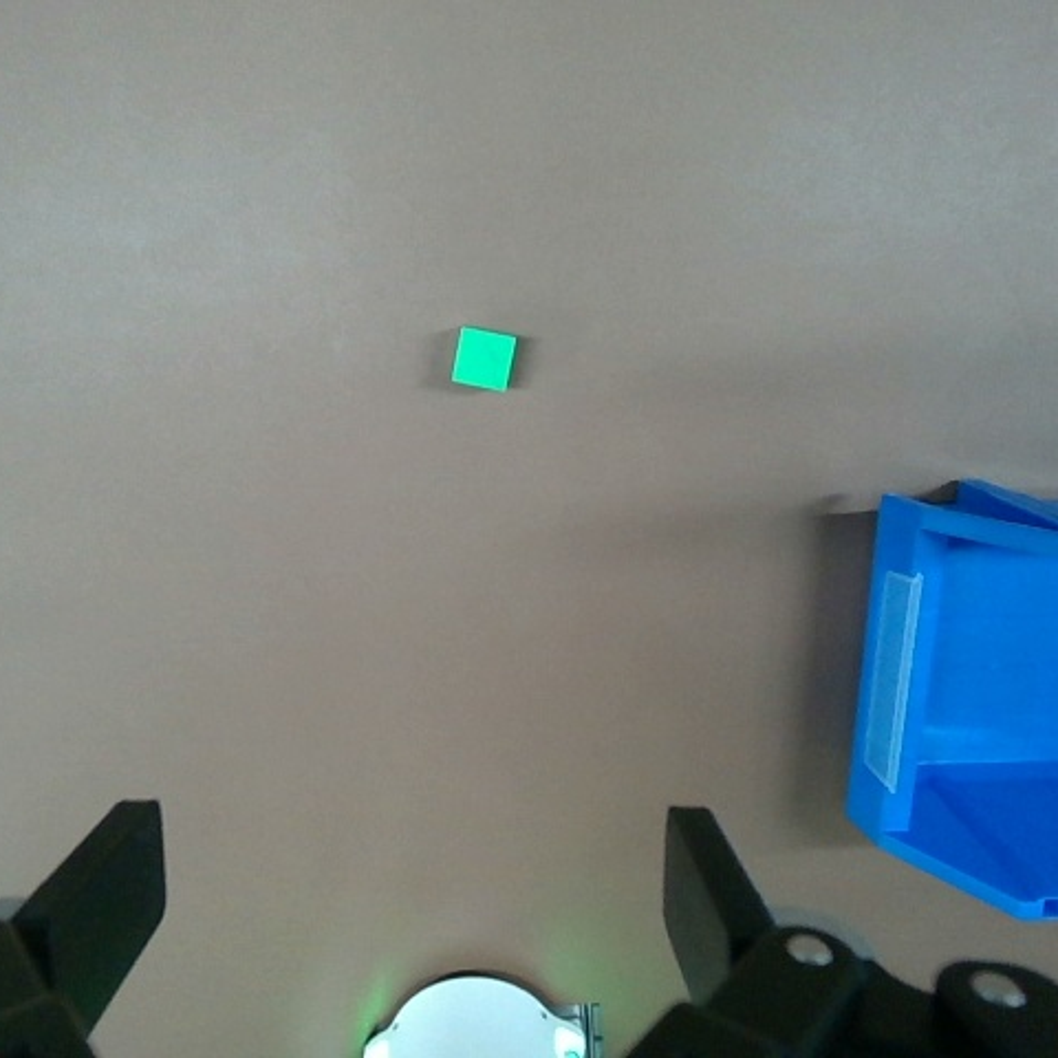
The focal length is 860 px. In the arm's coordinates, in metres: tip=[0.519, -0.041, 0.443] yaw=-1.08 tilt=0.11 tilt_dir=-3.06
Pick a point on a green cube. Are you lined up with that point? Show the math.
Green cube: pixel (483, 355)
Going straight down, the gripper lands at: (482, 508)
Offset right in the image ~ 0.004 m
Offset up in the image ~ 0.105 m
Image right, in the arm's axes = (cos(yaw), sin(yaw)) = (cos(-1.08), sin(-1.08)) = (0.471, -0.882)
Image up, in the arm's axes = (-sin(yaw), cos(yaw)) = (0.882, 0.471)
Move = offset right * image right + offset up * image up = 0.004 * (0.471, -0.882) + 0.105 * (0.882, 0.471) = (0.094, 0.046) m
Target = tip + move = (0.519, -0.041) + (0.094, 0.046) = (0.613, 0.005) m
Distance to move = sqrt(0.094**2 + 0.046**2) = 0.105 m
Lined up (within 0.02 m)? 0.105 >= 0.02, so no
